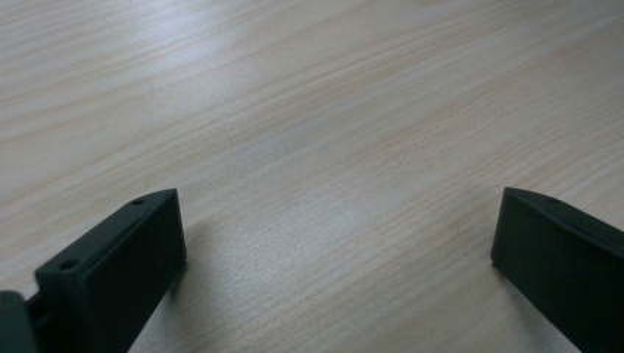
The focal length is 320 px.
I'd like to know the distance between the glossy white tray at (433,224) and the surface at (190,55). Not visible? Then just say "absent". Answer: absent
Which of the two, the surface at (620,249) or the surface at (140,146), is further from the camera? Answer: the surface at (140,146)
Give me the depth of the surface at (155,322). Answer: 90 millimetres
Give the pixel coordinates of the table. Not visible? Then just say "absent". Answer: (295,111)
